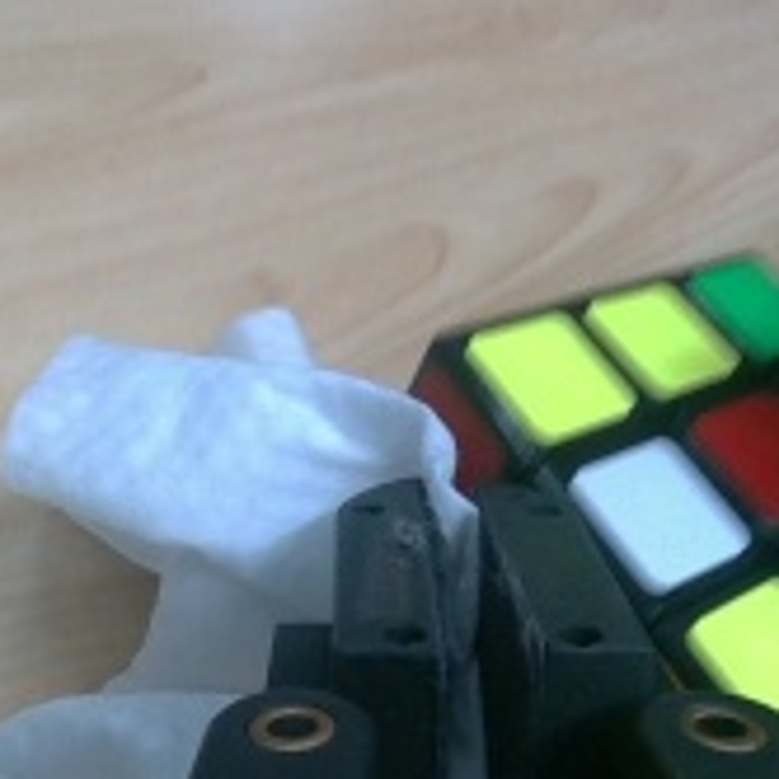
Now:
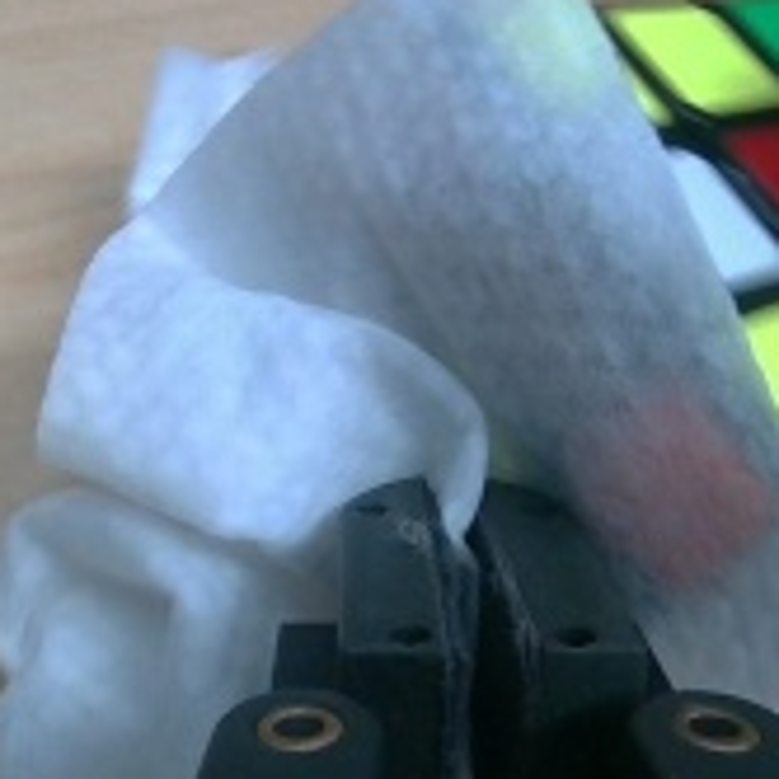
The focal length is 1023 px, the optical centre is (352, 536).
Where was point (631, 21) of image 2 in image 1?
[601, 309]
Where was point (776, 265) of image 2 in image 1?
[733, 544]
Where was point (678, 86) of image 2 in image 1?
[648, 373]
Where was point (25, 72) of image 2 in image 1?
[73, 310]
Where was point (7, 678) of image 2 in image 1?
out of view
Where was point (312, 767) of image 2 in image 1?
on the gripper
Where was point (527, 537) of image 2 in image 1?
on the gripper
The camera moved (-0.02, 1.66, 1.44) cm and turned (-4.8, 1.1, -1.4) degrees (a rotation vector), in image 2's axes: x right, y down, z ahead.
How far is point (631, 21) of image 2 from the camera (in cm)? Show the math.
In image 1: (601, 309)
Lens distortion: small
Corrected for the turn = (601, 309) rotated by (4.8, -1.1, 1.4) degrees = (592, 225)
Parallax in y = 225 - 21 = 204 px
Pixels from centre = 225 - 536 = -311 px
Depth = (focal length · move down - pixels from centre · move ahead) / parallax = (1023 · 1.66 - (-311) · 1.44) / 204 = (1698.18 - (-447.84)) / 204 = 2146.02 / 204 = 10.5 cm
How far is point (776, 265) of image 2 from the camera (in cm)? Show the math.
In image 1: (733, 544)
Lens distortion: small
Corrected for the turn = (733, 544) rotated by (4.8, -1.1, 1.4) degrees = (712, 467)
Parallax in y = 467 - 265 = 202 px
Pixels from centre = 467 - 536 = -69 px
Depth = (focal length · move down - pixels from centre · move ahead) / parallax = (1023 · 1.66 - (-69) · 1.44) / 202 = (1698.18 - (-99.36)) / 202 = 1797.54 / 202 = 8.9 cm
